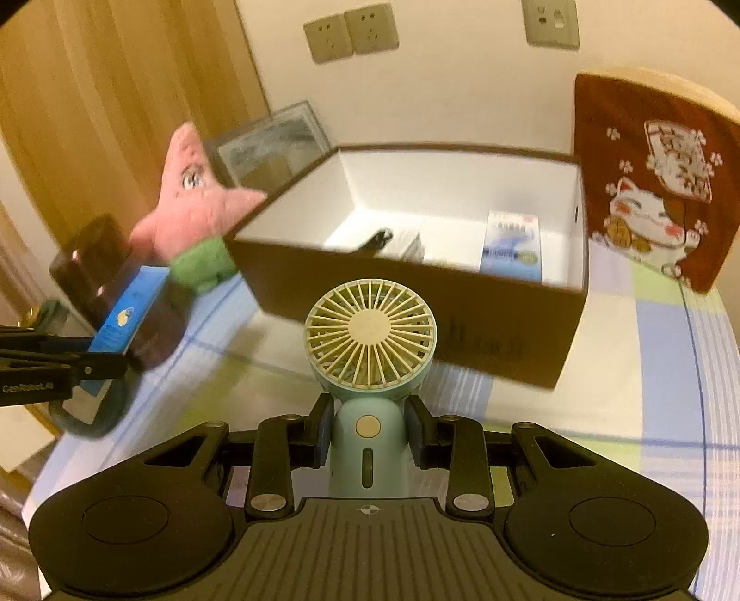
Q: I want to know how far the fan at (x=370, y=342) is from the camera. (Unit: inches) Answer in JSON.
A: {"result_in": 5.4}
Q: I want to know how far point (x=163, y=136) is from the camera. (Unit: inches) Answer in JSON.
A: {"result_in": 16.4}
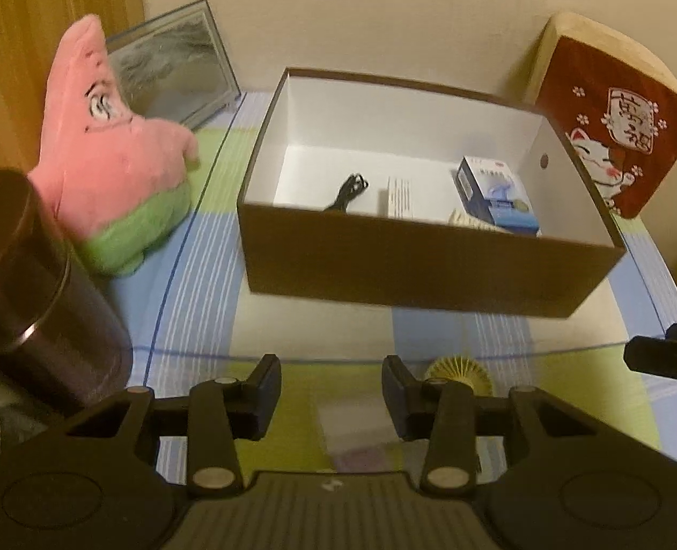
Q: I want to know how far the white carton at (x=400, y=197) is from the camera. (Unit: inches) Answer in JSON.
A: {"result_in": 16.3}
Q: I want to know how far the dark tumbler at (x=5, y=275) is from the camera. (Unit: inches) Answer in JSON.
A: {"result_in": 6.3}
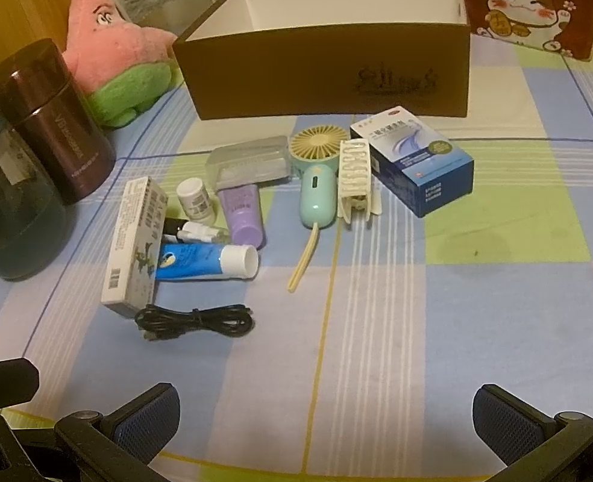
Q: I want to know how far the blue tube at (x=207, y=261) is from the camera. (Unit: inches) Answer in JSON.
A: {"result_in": 14.8}
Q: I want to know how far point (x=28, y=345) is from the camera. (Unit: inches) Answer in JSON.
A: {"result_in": 15.0}
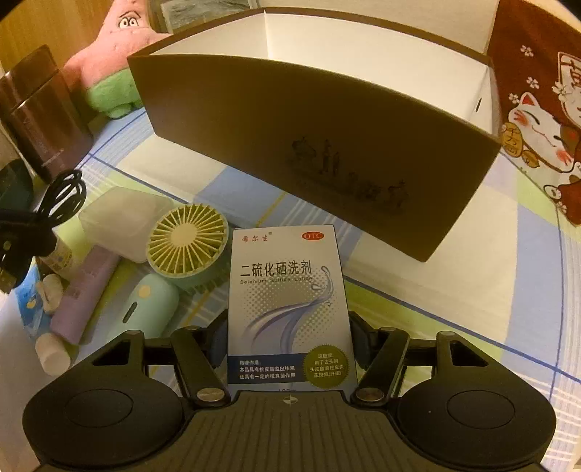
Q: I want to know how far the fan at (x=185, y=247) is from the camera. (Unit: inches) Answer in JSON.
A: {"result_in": 6.8}
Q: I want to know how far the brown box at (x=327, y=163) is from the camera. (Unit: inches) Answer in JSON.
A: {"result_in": 6.9}
